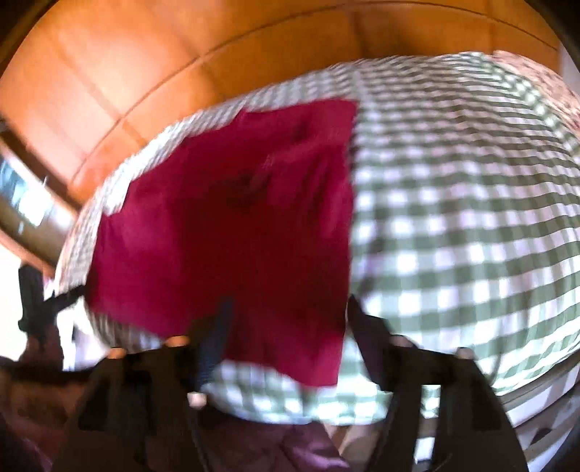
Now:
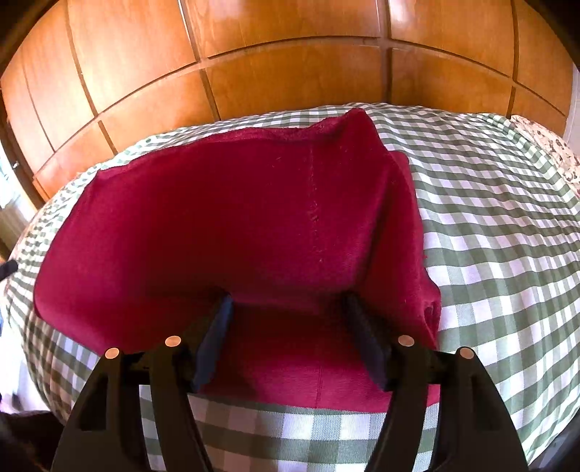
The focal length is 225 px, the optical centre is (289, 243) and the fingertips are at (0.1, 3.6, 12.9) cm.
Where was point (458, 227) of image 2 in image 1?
[395, 157]
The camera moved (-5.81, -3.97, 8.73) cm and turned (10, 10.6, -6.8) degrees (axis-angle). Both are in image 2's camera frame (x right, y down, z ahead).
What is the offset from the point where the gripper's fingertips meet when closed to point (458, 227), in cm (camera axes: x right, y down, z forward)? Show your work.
Match in image 1: (395, 157)
Lens distortion: too large to triangulate
Estimated depth ≈ 14.7 cm
Right of the camera ≈ 13.9 cm
Down from the camera ≈ -1.3 cm
From the fingertips = (right, down, depth) − fingertips = (13.9, -1.3, 14.7) − (0.1, 3.6, 12.9) = (13.8, -4.9, 1.8) cm
If I closed now, would that point be between the fingertips? no
